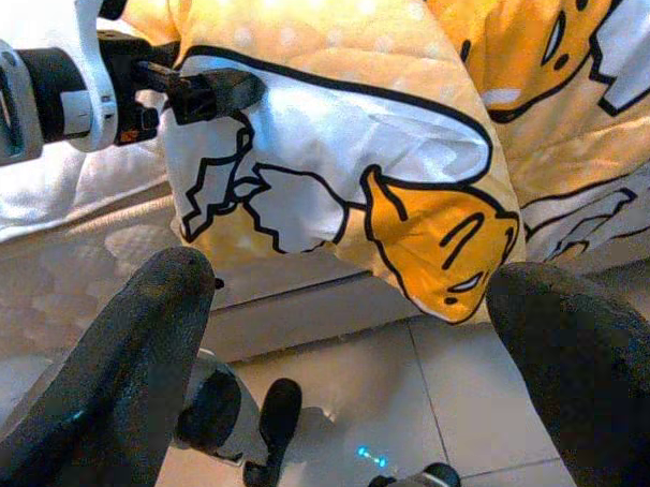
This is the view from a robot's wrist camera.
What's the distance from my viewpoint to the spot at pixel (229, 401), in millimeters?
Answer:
466 mm from the camera.
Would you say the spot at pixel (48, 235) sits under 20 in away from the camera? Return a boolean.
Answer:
true
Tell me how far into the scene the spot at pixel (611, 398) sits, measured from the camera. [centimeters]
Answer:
Maybe 6.8 cm.
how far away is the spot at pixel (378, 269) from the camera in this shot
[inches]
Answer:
I'd say 15.1 in.
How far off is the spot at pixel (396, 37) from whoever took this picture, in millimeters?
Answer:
Roughly 265 mm from the viewpoint.
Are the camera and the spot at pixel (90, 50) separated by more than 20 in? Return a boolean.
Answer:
false
